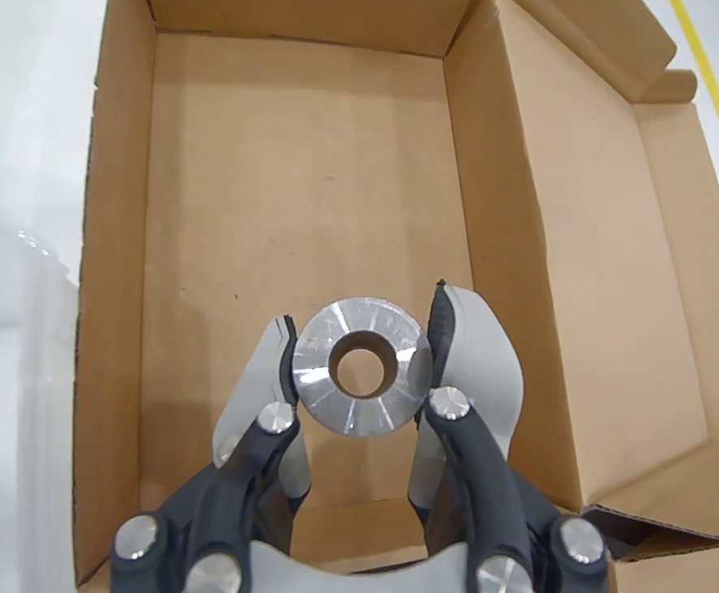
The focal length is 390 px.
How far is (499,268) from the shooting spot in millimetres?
232

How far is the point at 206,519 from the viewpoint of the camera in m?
0.065

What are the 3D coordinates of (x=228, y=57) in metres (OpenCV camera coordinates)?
(-0.088, -0.159, 0.265)

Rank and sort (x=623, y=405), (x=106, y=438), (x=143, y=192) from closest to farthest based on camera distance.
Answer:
(x=106, y=438)
(x=623, y=405)
(x=143, y=192)

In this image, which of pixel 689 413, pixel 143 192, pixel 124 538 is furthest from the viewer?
pixel 689 413

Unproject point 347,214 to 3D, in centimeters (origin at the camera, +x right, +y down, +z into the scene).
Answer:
(-0.9, -5.2, 25.3)

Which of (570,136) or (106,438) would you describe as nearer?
(106,438)

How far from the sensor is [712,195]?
321mm

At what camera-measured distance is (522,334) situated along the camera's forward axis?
21.1 cm

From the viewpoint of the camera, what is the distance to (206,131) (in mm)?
250

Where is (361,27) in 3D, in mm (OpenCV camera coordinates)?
(0, -185, 271)

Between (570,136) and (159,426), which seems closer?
(159,426)

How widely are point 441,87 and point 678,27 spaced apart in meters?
1.895

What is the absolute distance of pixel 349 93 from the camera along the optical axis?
0.275 m

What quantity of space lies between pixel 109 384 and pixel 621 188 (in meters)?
0.341

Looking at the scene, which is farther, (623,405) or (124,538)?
(623,405)

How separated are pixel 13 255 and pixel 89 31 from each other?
21.3 cm

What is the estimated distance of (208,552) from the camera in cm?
6.0

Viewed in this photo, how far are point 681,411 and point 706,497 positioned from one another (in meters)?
0.093

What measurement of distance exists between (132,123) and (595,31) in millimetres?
319

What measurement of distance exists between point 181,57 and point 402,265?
197 millimetres

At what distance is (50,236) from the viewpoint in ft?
0.732

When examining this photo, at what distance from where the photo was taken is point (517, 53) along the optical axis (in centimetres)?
23.4
